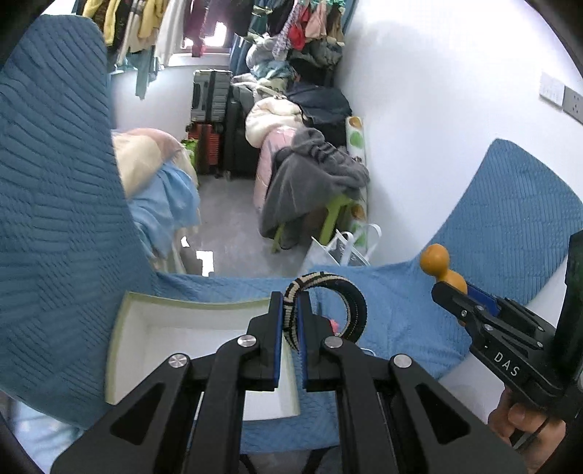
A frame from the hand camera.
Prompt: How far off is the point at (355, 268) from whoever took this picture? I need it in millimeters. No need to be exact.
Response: around 573 millimetres

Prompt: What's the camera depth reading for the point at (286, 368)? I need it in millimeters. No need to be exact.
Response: around 251 millimetres

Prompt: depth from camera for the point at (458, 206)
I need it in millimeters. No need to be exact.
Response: around 484 millimetres

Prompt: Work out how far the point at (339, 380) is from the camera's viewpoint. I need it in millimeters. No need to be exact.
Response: around 61 millimetres

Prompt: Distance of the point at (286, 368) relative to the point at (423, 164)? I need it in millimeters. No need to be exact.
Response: around 799 millimetres

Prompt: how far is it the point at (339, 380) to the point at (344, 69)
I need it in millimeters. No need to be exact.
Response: around 1674 millimetres

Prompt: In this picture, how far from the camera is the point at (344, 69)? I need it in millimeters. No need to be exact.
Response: around 1162 millimetres

